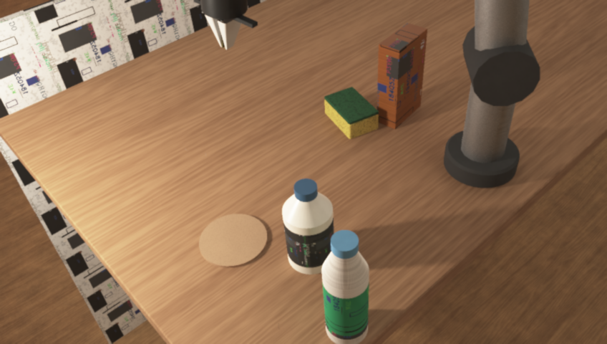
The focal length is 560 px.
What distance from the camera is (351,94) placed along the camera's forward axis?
3.375 feet

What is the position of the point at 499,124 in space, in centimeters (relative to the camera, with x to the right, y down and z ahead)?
(28.7, -7.0, 82.4)

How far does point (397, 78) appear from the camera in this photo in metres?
0.934

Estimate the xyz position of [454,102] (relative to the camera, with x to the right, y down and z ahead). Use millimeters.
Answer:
(284, -131, 1056)

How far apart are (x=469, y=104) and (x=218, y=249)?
0.429 metres

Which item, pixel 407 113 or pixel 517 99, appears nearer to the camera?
pixel 517 99

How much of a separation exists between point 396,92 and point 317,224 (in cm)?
33.9

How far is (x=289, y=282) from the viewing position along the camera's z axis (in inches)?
30.50

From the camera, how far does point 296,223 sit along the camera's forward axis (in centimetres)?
72.1

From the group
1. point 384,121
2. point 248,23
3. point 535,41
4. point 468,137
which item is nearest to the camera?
point 248,23

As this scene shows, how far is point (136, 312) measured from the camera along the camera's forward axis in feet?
5.446

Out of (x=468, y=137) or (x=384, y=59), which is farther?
(x=384, y=59)

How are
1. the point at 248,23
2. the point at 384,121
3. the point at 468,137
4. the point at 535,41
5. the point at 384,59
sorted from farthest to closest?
the point at 535,41 → the point at 384,121 → the point at 384,59 → the point at 468,137 → the point at 248,23

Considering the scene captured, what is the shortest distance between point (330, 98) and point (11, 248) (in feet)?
4.850

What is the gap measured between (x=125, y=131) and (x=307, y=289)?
505 mm

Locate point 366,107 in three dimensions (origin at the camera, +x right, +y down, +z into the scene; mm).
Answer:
(111, -113, 995)

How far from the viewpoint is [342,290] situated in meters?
0.620

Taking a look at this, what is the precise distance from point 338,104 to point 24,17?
0.611 m

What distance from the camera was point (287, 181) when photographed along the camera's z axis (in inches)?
36.42

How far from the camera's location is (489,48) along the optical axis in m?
0.747

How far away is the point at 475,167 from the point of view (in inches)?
34.23

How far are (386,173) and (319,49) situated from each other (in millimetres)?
418

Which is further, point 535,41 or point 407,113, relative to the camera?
point 535,41
